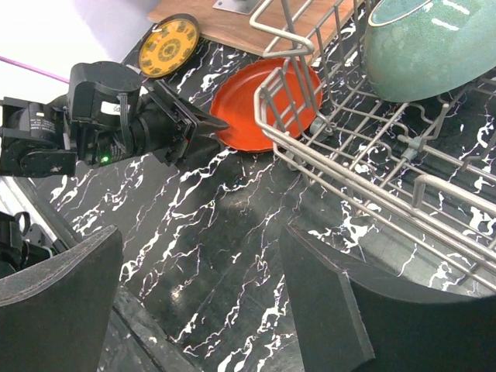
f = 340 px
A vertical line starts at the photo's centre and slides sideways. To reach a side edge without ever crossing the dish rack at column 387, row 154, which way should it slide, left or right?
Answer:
left
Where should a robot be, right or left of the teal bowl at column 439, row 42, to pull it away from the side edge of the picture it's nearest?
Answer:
left
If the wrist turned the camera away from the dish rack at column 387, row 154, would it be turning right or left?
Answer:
left
